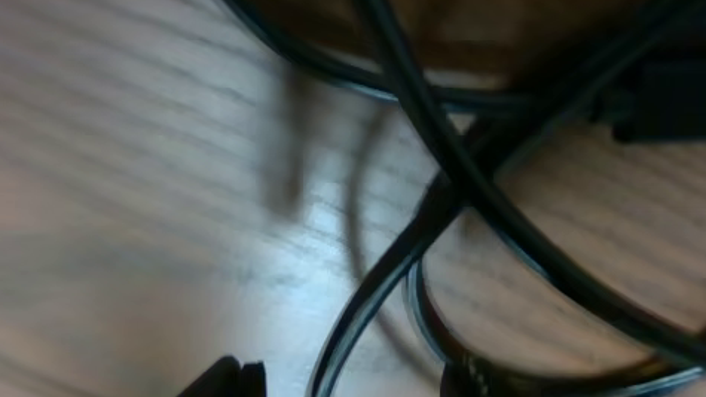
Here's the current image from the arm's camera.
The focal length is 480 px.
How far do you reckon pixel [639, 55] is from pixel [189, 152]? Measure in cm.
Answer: around 8.7 cm
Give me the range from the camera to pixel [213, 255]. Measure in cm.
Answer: around 11.6 cm
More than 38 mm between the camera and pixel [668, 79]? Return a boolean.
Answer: true
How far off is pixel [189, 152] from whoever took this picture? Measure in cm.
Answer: around 10.1 cm
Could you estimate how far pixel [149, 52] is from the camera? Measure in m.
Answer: around 0.090 m
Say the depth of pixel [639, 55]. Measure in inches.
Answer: around 3.3 in
